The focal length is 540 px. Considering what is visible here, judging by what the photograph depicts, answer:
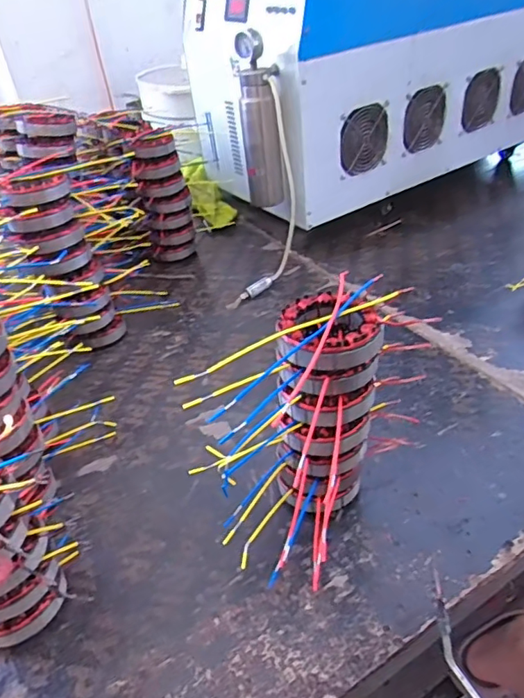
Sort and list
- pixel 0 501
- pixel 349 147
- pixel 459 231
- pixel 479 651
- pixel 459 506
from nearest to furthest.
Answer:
pixel 0 501
pixel 459 506
pixel 479 651
pixel 349 147
pixel 459 231

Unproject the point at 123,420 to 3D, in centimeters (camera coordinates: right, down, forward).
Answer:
(-17.9, 9.4, 70.0)

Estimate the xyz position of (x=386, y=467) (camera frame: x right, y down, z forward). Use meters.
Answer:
(0.139, 0.132, 0.593)

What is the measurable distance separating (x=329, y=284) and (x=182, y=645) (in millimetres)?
608

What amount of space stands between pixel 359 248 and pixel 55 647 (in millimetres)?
806

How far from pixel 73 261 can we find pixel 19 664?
49.7 centimetres

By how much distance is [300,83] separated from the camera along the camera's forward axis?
33.76 inches

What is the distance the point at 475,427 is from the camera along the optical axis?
625 millimetres

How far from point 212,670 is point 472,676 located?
0.468 meters

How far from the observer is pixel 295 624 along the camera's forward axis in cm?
46.1

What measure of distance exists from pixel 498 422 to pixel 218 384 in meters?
0.367

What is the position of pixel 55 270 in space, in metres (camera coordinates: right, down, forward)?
(-0.280, -0.106, 0.746)

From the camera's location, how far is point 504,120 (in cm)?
115.3

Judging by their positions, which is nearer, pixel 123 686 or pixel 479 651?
pixel 123 686

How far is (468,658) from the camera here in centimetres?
71.5

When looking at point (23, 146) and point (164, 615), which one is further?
point (23, 146)

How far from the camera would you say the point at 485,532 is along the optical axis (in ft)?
1.696

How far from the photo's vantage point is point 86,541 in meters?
0.543

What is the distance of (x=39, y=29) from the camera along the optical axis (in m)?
1.301

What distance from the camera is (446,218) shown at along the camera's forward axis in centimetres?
106.7

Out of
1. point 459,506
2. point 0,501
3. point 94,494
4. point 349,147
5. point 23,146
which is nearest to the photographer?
point 0,501

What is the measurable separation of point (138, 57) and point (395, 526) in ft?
5.043

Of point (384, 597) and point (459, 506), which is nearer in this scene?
point (384, 597)
